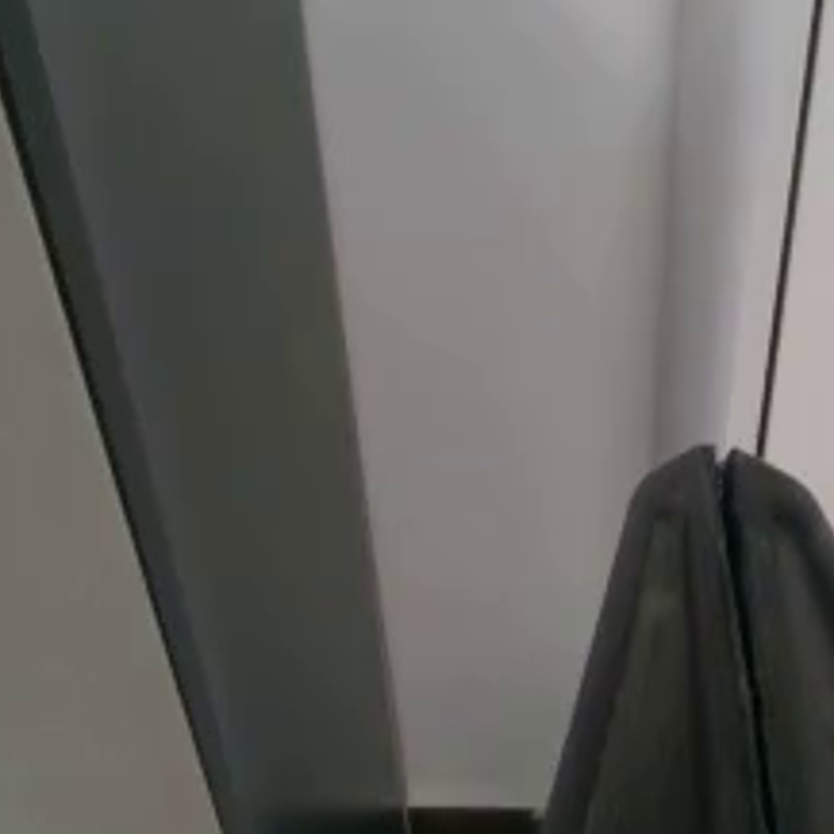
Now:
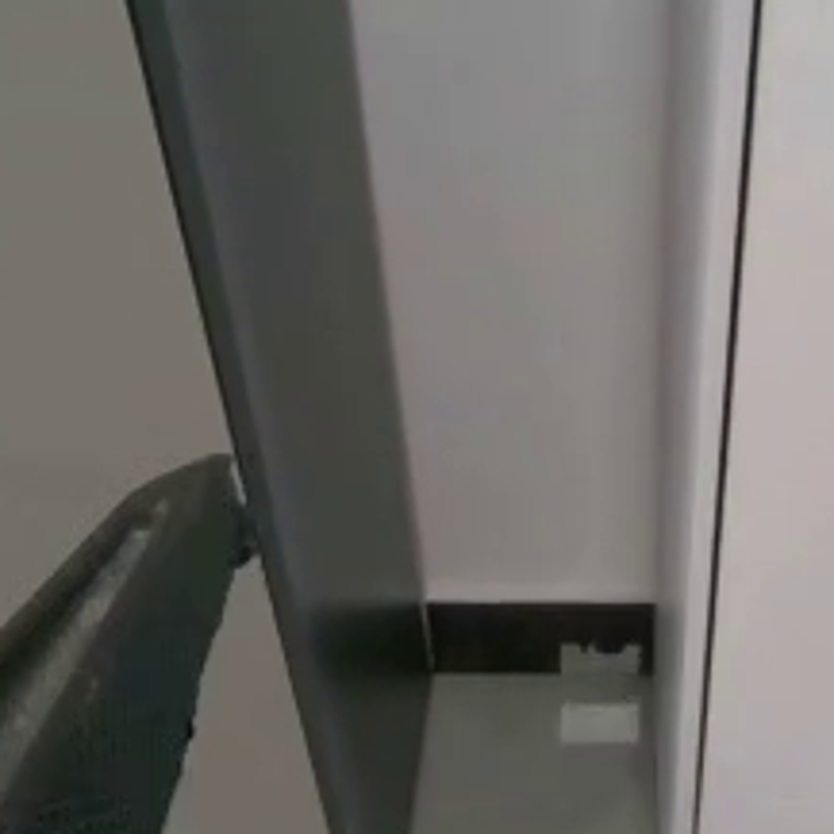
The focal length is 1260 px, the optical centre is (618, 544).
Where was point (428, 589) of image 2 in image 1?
[410, 794]
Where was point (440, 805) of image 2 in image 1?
out of view
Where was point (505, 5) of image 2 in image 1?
[498, 298]
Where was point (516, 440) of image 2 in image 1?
[501, 671]
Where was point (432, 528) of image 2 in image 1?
[416, 743]
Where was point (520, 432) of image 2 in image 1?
[505, 664]
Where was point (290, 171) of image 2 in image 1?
[279, 530]
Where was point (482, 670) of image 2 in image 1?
out of view
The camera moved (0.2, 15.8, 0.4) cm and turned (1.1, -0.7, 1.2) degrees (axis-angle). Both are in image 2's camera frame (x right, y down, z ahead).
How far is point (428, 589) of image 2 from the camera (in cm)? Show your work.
Match in image 1: (410, 794)
Lens distortion: small
With the camera's turn undone = (410, 794) rotated by (-1.1, 0.7, -1.2) degrees = (431, 823)
Parallax in y = 823 − 589 = 234 px
Pixels from centre = 823 − 544 = 279 px
Depth = (focal length × move down − pixels from centre × move ahead) ÷ parallax = (1260 × 15.8 − 279 × 0.4) ÷ 234 = (19908 − 111.6) ÷ 234 = 19796.4 ÷ 234 = 84.6 cm
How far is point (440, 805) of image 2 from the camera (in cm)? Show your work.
Match in image 1: out of view, so can't triangulate
Estimated depth ≈ 80.4 cm
